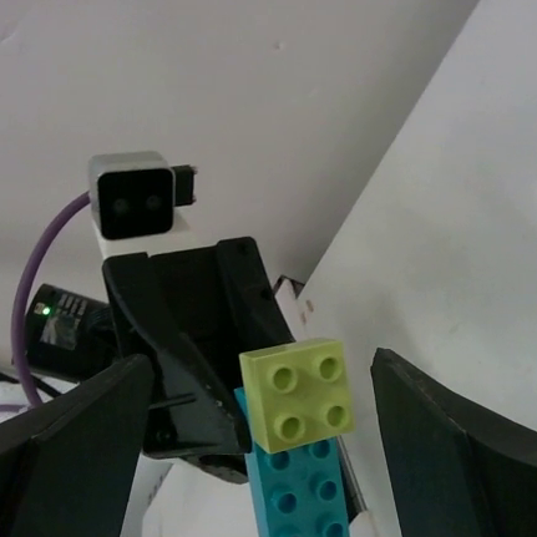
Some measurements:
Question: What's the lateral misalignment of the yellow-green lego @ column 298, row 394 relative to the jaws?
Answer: Right: 1.2 cm.

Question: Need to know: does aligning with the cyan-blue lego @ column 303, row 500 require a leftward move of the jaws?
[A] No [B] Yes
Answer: [A]

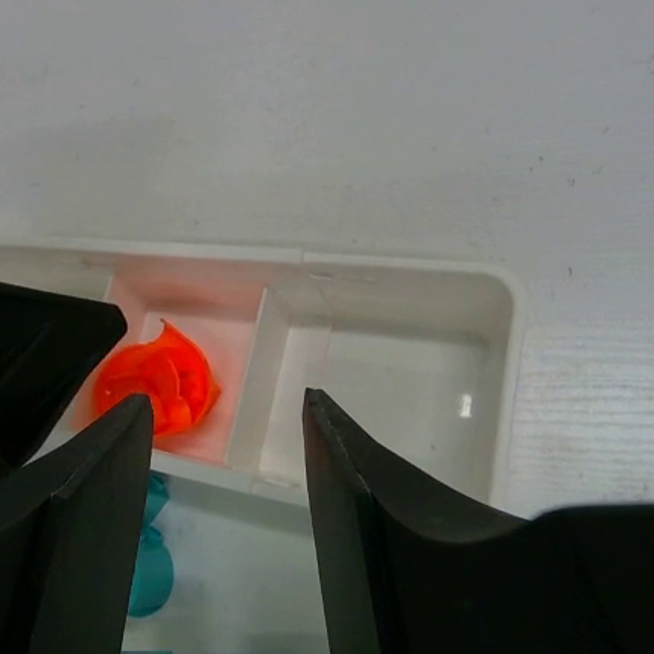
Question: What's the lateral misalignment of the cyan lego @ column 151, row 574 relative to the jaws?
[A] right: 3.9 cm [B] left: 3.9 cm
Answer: [B]

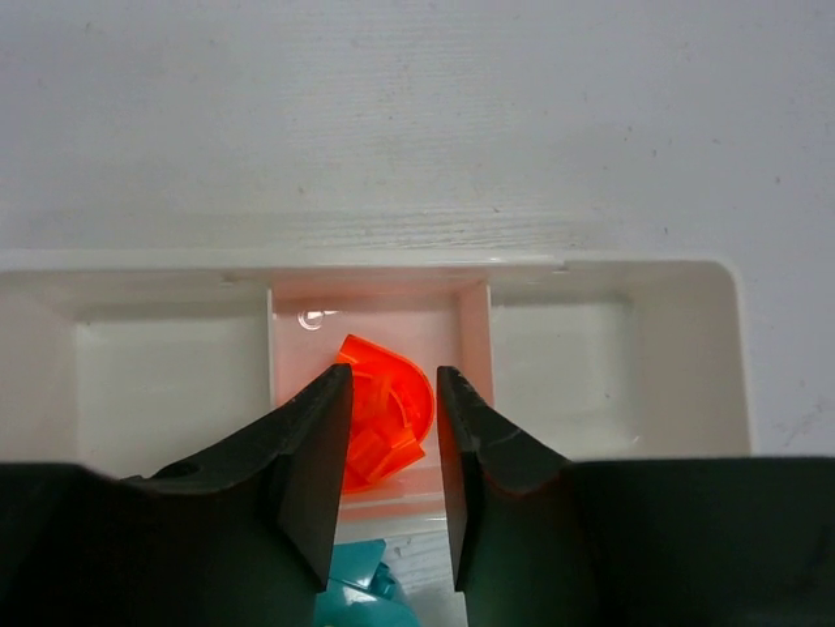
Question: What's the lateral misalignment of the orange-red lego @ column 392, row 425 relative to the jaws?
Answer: Left: 0.6 cm.

